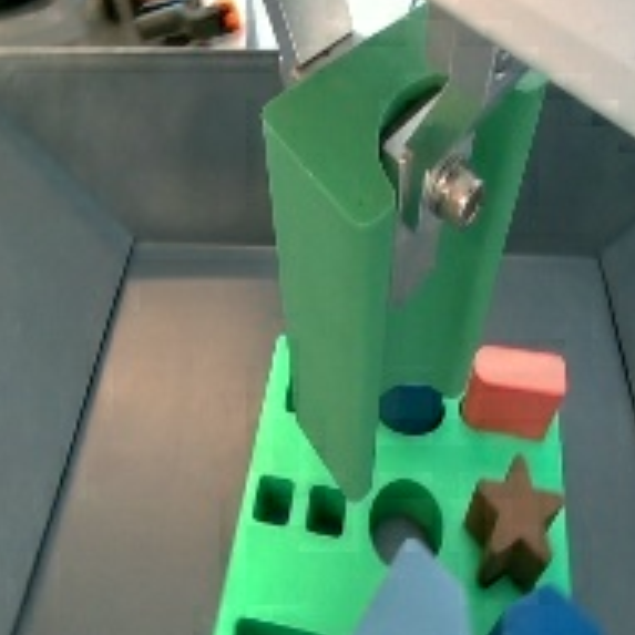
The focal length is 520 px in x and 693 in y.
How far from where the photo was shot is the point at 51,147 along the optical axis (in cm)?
52.5

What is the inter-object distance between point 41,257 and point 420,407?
1.189 feet

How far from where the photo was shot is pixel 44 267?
491 millimetres

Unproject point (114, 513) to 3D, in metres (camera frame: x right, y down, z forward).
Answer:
(-0.166, 0.121, 0.430)

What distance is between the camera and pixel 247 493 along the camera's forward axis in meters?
0.378

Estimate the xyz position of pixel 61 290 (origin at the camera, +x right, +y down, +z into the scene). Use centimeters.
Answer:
(-23.8, -1.8, 49.4)

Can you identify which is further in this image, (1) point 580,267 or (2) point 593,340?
(1) point 580,267

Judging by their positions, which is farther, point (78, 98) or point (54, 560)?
point (78, 98)

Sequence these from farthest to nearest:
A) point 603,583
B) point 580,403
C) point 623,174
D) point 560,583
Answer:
point 623,174 > point 580,403 > point 603,583 > point 560,583

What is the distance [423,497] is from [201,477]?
187 millimetres

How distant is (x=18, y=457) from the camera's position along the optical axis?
1.391ft

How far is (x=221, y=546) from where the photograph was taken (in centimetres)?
41.1

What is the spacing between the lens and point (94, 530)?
424 mm

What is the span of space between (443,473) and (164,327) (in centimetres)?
29.1

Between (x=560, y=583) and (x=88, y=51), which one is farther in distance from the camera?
(x=88, y=51)

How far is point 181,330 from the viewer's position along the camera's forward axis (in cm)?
51.2

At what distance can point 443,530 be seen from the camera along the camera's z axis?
35.8 cm

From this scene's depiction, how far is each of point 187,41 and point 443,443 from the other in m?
0.372

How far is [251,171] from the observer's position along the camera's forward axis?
517 millimetres

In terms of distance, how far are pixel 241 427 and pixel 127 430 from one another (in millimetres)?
101

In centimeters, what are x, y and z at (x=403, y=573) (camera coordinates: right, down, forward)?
(4.2, 9.4, 24.8)

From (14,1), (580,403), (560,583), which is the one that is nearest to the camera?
(560,583)

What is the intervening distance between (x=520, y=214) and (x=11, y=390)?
477mm
